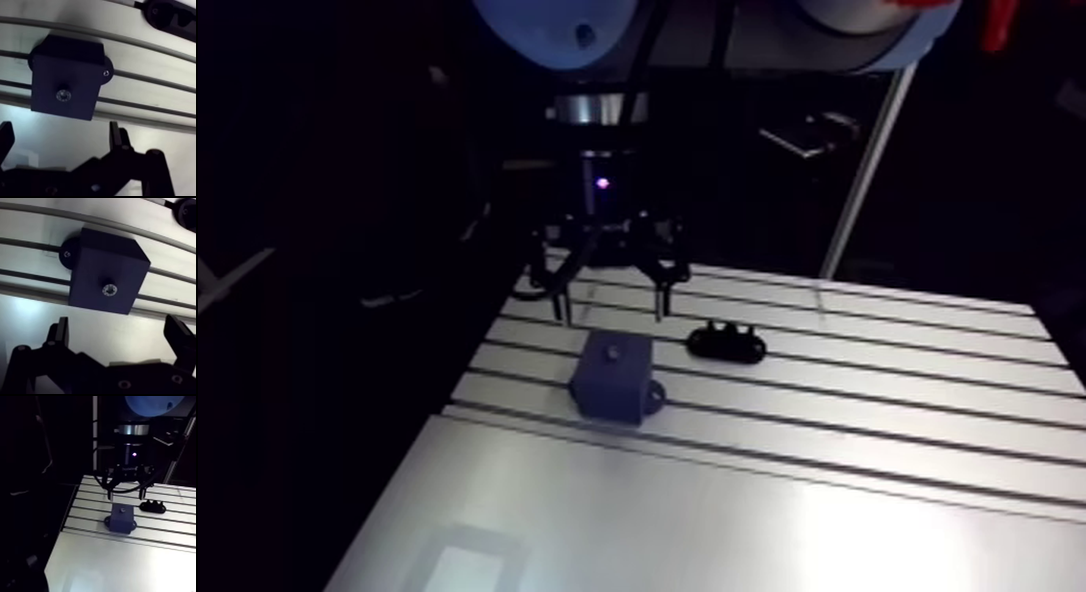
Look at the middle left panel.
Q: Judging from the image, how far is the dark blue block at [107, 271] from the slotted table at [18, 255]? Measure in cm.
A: Approximately 13.4 centimetres.
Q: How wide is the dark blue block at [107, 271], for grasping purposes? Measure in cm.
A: Looks like 7.6 centimetres.
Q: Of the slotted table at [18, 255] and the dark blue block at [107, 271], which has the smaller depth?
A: The dark blue block, by the look of it.
